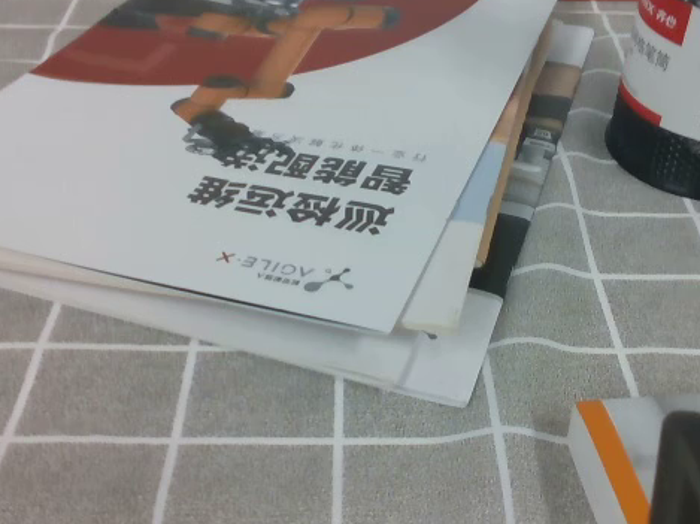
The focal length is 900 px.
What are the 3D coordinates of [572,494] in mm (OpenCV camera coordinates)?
(65, 68, 260)

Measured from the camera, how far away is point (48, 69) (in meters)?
0.440

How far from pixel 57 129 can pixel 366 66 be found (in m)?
0.143

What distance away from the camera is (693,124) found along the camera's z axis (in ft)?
1.180

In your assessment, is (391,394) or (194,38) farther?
(194,38)

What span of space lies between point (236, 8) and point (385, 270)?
0.786ft

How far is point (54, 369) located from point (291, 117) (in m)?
0.157

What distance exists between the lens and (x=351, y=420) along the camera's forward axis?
28.1cm

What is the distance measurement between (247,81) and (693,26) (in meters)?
0.196

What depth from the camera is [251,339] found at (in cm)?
30.6

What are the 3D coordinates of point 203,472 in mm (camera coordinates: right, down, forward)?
(-43, 62, 266)

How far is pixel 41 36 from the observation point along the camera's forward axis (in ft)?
1.599

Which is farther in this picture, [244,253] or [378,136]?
[378,136]

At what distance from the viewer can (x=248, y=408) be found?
0.285 m

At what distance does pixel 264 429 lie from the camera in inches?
10.98

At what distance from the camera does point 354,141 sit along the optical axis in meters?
0.380

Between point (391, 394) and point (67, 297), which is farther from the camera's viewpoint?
point (67, 297)

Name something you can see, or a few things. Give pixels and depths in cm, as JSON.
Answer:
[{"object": "orange-edged book", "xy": [612, 469], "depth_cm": 24.7}]
